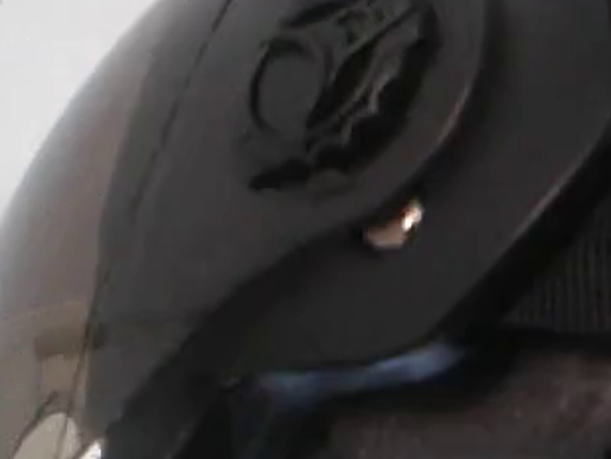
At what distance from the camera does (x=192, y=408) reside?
0.107m

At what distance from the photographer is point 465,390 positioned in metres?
0.109

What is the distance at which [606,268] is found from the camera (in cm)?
9.4

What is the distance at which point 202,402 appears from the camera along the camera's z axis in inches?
4.28

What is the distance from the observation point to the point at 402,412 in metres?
0.110

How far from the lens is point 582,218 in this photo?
0.312 feet
